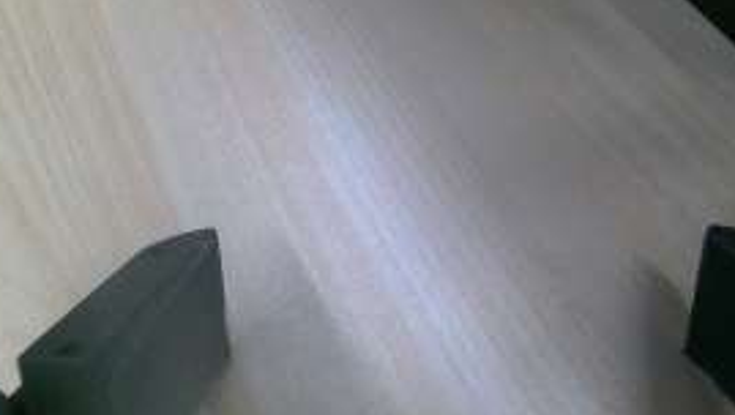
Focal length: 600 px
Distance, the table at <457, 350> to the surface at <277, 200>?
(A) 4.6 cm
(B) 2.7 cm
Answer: A
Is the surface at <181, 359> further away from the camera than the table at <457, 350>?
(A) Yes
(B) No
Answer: B
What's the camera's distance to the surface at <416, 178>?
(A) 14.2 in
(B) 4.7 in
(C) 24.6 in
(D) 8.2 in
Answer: B
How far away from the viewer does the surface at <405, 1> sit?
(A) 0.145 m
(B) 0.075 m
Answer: A
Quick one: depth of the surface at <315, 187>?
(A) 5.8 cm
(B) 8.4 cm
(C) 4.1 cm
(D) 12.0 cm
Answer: D
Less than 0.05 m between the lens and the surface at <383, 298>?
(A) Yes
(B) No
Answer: B
